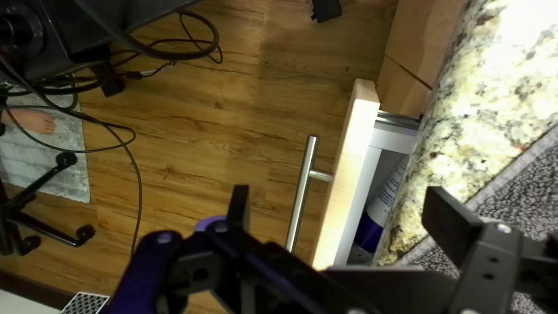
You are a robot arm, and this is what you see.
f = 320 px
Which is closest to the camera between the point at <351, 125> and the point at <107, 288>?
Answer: the point at <351, 125>
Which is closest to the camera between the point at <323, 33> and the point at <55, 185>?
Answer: the point at <323, 33>
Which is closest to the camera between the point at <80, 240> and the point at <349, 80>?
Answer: the point at <349, 80>
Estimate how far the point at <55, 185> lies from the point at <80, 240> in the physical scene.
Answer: 0.28 meters
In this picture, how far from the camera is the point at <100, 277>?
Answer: 1.63 meters
